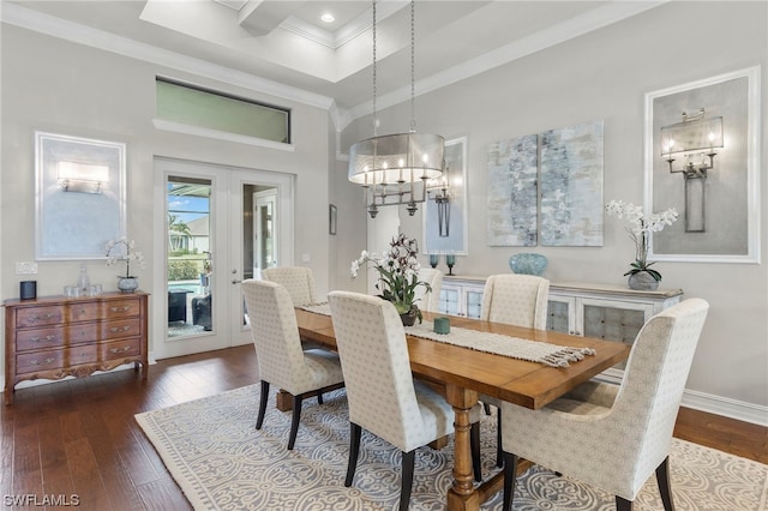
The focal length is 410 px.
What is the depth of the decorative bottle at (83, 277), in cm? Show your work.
Endpoints: (83, 264), (83, 295)
True span ≈ 30.2 cm
Span in the image = 295 - 264 = 31 px
Depth = focal length × true span / span in the image = 410 × 30.2 / 31 = 399.4 cm
